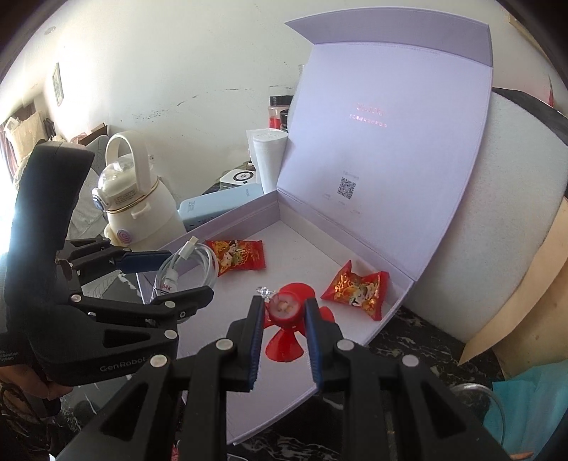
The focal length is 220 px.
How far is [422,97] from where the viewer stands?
12.9cm

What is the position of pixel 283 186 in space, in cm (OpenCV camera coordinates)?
(0.1, -8.2, 29.5)

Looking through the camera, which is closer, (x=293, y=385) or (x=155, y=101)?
(x=293, y=385)

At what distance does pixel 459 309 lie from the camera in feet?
0.547

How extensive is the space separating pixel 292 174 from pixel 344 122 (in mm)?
101

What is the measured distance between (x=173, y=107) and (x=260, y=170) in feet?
1.503

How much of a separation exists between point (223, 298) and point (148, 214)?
13.2 cm

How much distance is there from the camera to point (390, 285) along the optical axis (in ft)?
0.664

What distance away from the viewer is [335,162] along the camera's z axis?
0.723 feet

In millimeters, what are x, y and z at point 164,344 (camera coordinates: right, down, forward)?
(-59, 49, 89)

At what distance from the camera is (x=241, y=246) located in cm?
27.1

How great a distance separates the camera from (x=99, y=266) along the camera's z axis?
4.81 inches

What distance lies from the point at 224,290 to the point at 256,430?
0.559 feet

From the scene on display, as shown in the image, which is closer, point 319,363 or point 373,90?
point 319,363

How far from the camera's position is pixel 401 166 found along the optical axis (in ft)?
0.546

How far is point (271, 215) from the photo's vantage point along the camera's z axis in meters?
0.322

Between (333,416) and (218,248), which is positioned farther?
(218,248)

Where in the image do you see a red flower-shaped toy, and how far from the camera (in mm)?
(284, 309), 114 mm
